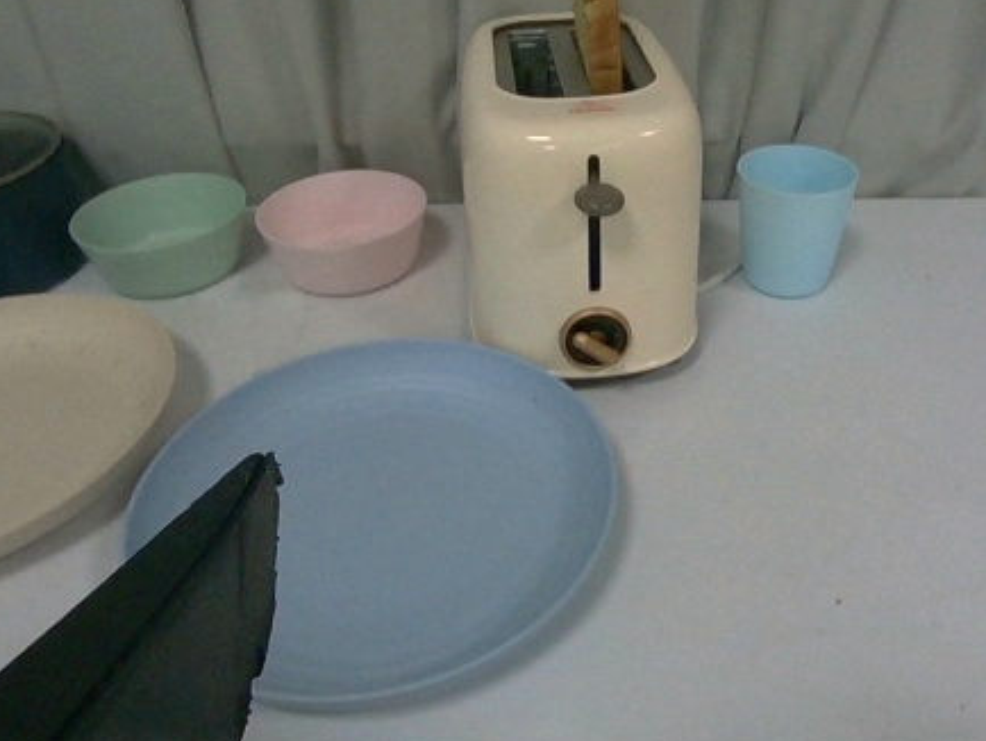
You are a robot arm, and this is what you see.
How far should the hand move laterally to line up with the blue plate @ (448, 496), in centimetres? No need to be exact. Left 5 centimetres
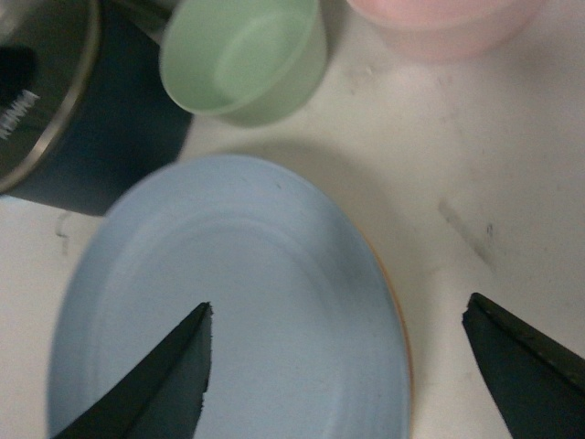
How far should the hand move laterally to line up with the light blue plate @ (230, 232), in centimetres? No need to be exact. Left 5 centimetres
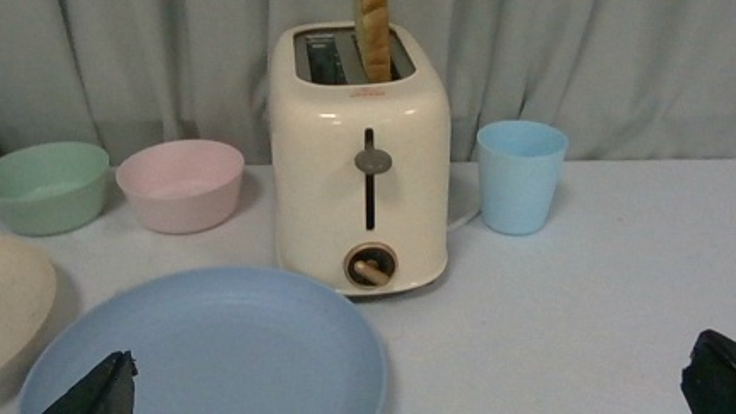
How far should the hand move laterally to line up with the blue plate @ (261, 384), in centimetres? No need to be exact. Left 5 centimetres
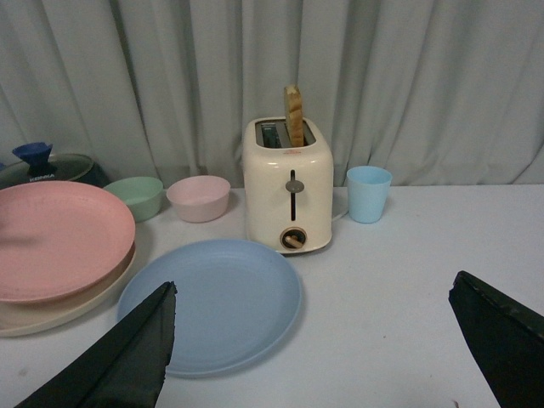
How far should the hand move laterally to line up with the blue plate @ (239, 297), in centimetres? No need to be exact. Left 5 centimetres
